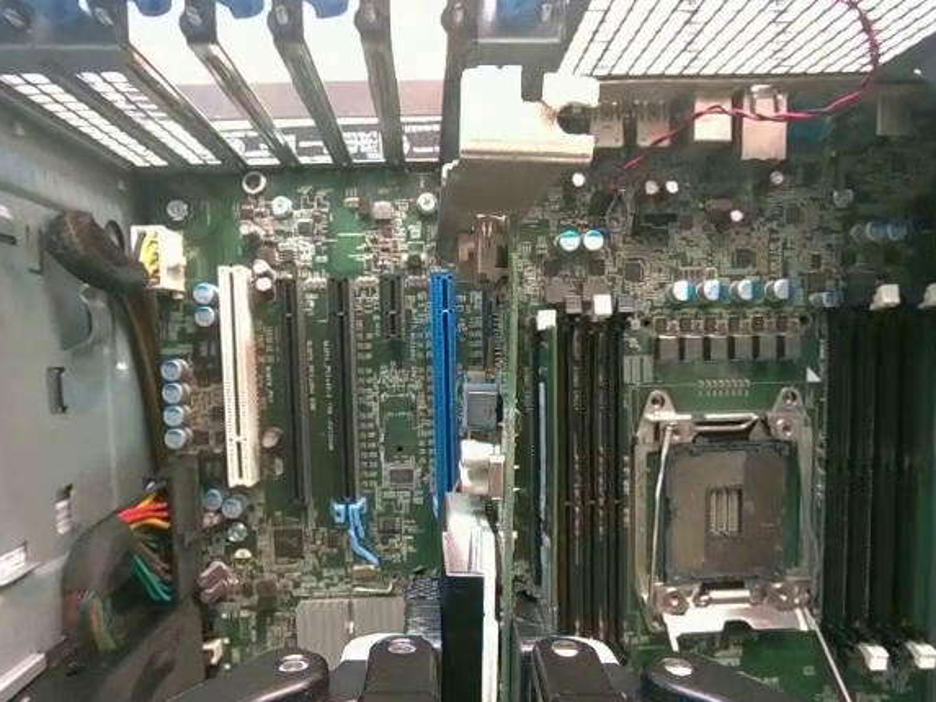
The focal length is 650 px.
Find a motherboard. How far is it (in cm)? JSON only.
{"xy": [716, 355], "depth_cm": 26.0}
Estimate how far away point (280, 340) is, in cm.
26.1
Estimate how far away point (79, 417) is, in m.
0.22
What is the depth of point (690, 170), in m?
0.26
